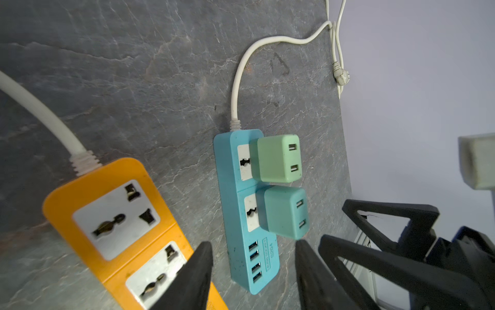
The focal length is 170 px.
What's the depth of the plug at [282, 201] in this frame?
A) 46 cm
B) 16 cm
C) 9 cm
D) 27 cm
B)
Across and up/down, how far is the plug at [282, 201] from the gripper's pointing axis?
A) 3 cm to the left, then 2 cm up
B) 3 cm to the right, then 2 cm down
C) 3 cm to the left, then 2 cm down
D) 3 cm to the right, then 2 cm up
B)
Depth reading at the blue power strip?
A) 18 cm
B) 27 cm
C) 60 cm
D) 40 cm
A)
